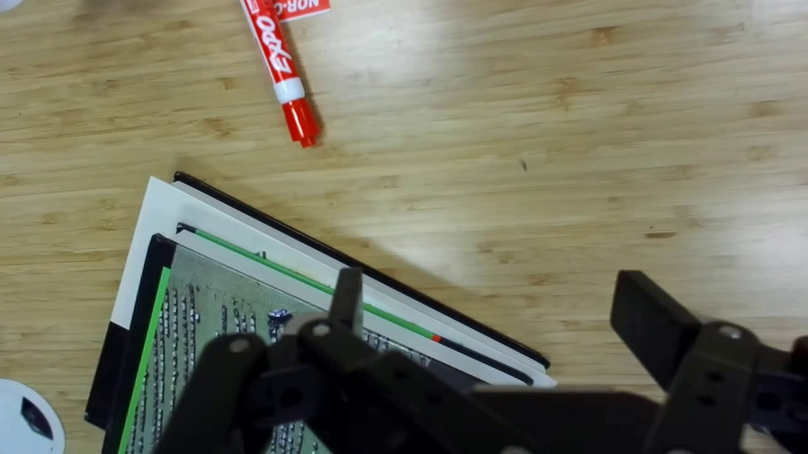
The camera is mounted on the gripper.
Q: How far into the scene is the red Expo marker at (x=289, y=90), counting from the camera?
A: 27.6 cm
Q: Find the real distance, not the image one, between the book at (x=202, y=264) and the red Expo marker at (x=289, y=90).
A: 11.6 cm
